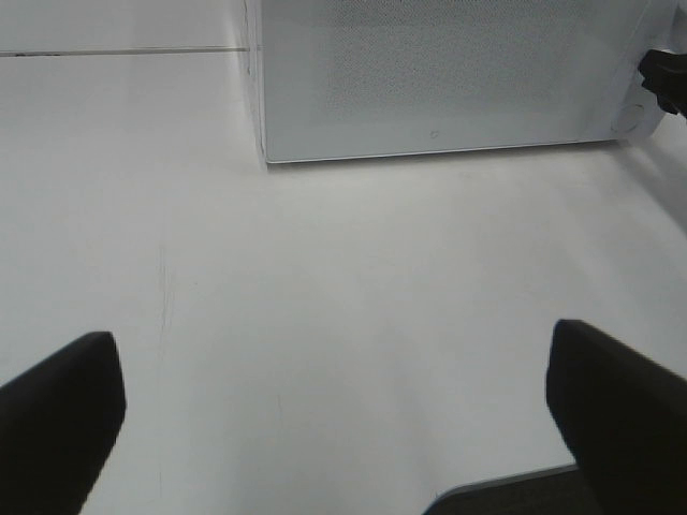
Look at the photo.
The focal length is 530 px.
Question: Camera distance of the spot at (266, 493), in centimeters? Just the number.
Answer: 34.1

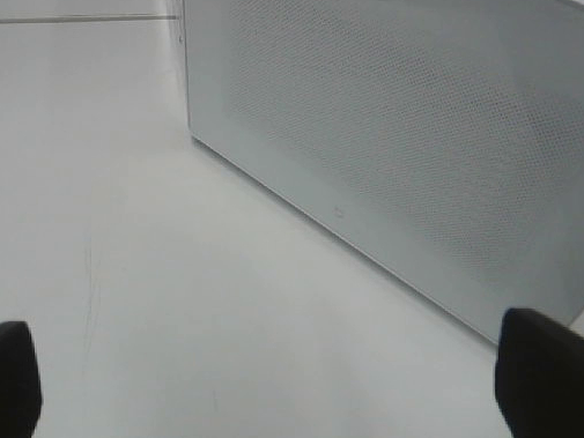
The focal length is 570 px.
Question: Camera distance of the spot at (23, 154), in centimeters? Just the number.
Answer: 52.0

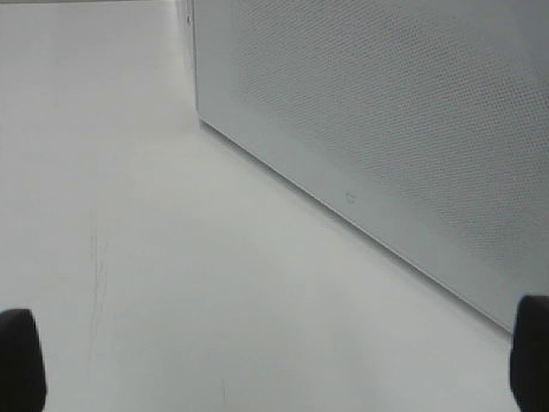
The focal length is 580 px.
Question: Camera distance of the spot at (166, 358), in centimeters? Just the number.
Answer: 39.5

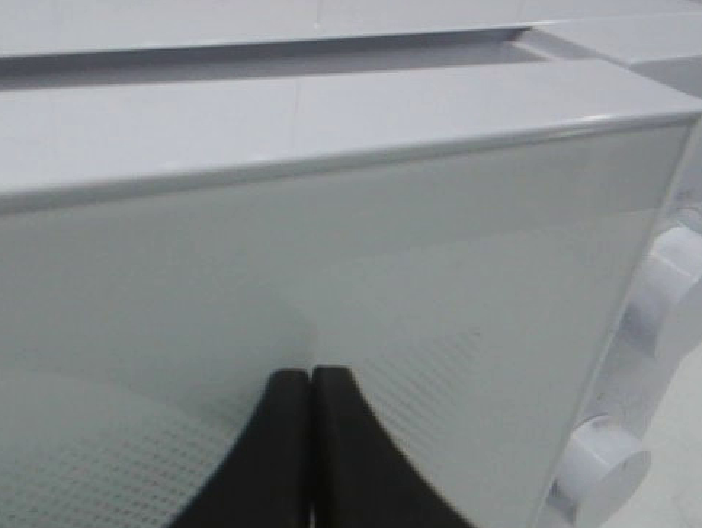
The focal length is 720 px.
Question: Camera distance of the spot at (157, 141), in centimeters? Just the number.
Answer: 9.8

